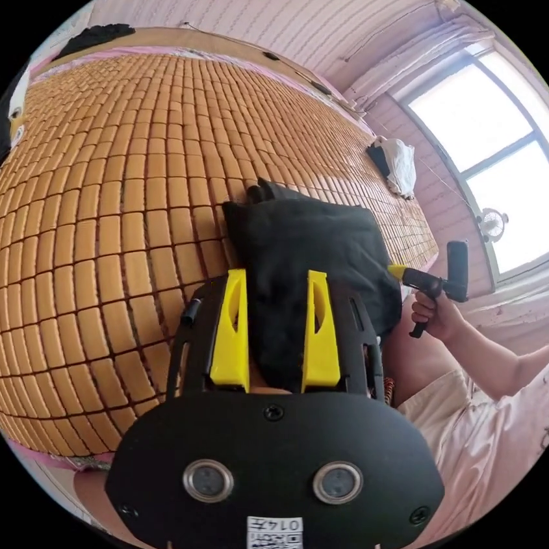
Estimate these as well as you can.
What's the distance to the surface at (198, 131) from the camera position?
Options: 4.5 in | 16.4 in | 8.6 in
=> 8.6 in
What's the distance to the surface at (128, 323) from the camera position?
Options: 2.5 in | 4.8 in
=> 4.8 in
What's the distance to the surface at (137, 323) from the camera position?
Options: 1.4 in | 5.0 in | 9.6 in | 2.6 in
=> 5.0 in
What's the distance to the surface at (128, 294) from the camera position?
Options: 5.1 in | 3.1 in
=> 5.1 in
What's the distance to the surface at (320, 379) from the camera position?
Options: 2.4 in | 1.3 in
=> 2.4 in
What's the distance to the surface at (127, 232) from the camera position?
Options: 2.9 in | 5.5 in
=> 5.5 in
